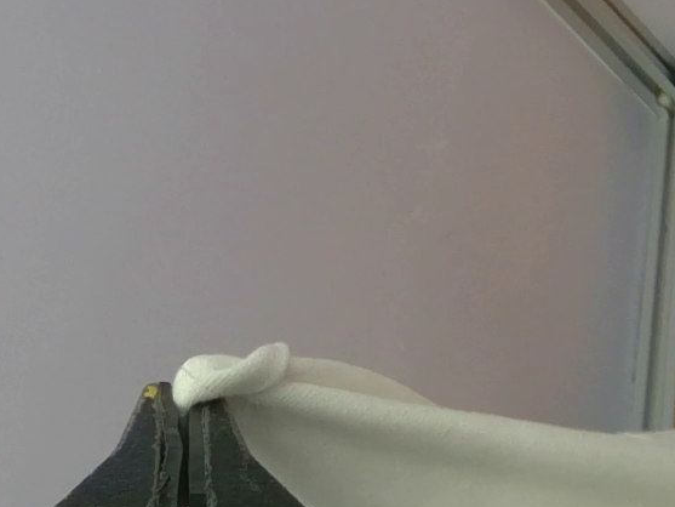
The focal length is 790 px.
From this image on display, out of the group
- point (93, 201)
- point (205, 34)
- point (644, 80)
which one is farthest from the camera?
point (644, 80)

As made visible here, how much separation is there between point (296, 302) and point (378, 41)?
0.20 meters

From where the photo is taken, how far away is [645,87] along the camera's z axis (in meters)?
0.78

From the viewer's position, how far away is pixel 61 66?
0.38 m

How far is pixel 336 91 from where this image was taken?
1.686 feet

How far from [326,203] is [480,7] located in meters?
0.25

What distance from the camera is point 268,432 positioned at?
154 mm

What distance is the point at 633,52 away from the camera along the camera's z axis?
0.75 m

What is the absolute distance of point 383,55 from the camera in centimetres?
55.2

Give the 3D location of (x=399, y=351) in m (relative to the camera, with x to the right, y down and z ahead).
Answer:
(0.037, 0.061, 0.503)

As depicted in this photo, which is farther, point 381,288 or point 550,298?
point 550,298

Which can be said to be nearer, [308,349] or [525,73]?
[308,349]

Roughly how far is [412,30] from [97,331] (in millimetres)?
334

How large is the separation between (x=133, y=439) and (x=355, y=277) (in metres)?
0.39

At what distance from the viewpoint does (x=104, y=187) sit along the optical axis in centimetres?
38.2

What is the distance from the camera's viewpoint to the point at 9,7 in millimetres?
367

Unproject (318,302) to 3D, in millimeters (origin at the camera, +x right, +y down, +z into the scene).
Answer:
(-13, 29, 464)

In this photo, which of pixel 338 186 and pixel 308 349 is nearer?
pixel 308 349

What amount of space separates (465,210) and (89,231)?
29.5 cm

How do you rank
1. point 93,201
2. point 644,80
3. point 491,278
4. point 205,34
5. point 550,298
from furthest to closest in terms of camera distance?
point 644,80 → point 550,298 → point 491,278 → point 205,34 → point 93,201

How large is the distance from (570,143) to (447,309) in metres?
0.23

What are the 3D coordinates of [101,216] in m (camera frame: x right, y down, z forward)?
(-0.116, -0.019, 0.377)

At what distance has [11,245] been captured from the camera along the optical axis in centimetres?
34.1
